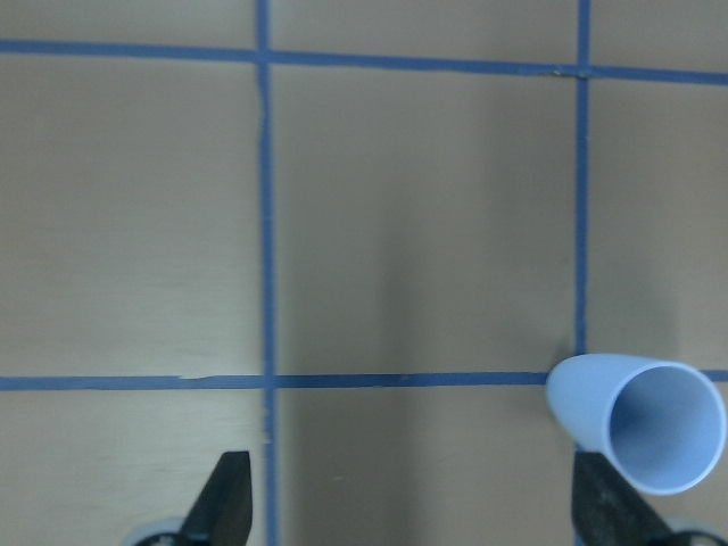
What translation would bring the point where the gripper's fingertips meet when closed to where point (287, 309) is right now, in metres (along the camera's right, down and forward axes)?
(-0.072, -0.031, 0.234)

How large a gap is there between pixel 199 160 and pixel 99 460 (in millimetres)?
231

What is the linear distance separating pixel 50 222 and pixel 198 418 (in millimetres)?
177

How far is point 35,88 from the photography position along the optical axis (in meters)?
0.38

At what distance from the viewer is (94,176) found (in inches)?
14.98

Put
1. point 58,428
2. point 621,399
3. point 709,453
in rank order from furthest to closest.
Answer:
point 621,399 > point 58,428 > point 709,453

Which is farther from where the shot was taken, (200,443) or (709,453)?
(200,443)

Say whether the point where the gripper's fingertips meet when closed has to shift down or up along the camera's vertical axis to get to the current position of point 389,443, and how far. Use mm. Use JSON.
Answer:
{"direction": "down", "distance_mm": 71}

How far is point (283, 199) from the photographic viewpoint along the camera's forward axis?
1.288ft

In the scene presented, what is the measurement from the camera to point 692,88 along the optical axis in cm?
42.0

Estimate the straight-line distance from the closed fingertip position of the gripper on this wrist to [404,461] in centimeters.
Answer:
25.9

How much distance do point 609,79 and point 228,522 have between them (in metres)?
0.42

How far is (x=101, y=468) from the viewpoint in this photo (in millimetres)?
385

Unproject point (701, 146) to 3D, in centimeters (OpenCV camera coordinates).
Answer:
(26.8, -10.3, 42.1)

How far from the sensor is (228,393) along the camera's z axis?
1.286 ft

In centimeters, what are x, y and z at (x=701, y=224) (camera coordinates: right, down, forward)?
(26.8, -4.1, 42.2)

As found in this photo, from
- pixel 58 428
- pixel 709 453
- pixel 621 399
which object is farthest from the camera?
pixel 621 399

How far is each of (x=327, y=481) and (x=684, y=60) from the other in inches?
17.06

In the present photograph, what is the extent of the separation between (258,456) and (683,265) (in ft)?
1.20

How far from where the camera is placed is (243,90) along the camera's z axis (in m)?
0.39

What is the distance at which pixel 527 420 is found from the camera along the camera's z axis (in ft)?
1.35

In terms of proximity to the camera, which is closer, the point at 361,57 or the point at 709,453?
the point at 709,453

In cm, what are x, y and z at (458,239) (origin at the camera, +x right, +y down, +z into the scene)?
(7.1, -2.7, 40.5)

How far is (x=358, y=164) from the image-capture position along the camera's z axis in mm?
397

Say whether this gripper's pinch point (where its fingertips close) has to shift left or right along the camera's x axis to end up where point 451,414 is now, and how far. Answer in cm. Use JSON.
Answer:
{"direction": "right", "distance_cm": 5.2}

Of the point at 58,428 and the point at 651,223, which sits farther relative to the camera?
the point at 651,223

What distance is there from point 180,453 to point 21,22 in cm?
33.0
